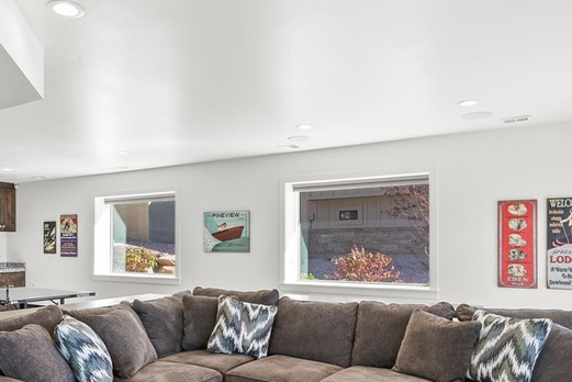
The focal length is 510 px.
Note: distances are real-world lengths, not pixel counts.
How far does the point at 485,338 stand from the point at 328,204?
3153 millimetres

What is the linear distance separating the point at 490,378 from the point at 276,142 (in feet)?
10.5

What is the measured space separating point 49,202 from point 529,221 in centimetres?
692

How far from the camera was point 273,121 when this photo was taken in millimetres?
4560

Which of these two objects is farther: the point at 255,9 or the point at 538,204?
the point at 538,204

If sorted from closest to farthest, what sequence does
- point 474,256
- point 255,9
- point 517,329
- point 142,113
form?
point 255,9 → point 517,329 → point 142,113 → point 474,256

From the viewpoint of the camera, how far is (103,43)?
2.78 metres

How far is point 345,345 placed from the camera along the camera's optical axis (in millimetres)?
3652

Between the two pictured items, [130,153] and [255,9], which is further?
[130,153]

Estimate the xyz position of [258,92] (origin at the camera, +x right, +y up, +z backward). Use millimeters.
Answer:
(-213, 685, -3751)

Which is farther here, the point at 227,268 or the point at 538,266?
the point at 227,268

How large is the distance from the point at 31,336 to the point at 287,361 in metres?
1.74

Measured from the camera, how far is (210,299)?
4.12 metres

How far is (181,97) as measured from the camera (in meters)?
3.79

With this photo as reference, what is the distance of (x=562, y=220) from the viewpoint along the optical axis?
4.80 meters

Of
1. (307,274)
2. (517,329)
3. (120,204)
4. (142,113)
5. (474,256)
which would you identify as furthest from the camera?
(120,204)

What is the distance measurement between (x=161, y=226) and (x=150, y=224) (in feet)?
0.77

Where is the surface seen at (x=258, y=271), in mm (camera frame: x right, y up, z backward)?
(-359, -1012, -6258)

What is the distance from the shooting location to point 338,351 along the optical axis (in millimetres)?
3633

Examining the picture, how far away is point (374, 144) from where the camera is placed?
5.71m

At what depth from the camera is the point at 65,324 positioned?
2790mm

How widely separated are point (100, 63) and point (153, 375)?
6.26 feet

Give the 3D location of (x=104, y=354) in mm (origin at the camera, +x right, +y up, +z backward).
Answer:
(-1081, -970, -2884)
